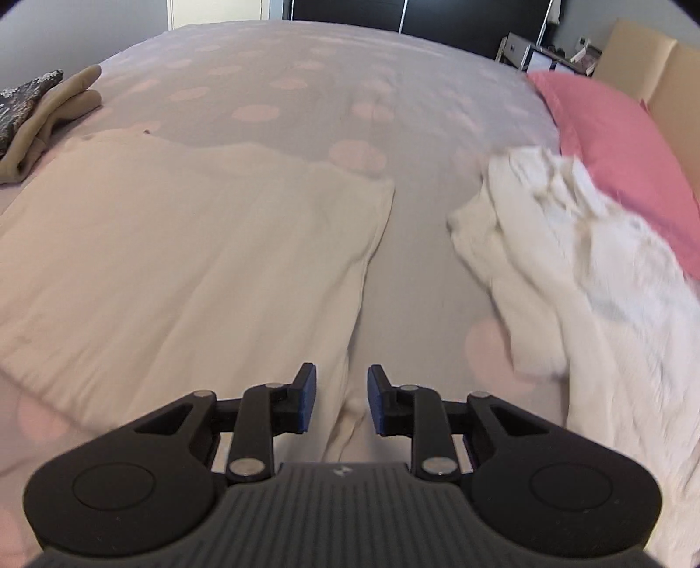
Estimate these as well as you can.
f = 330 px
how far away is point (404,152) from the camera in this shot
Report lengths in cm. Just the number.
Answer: 37.7
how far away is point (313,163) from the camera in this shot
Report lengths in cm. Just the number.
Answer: 33.6
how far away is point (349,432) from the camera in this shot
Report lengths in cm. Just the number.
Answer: 18.6
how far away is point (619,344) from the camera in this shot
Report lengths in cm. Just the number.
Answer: 22.9
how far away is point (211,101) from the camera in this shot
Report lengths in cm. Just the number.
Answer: 41.6
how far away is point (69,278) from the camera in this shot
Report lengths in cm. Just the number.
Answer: 21.1
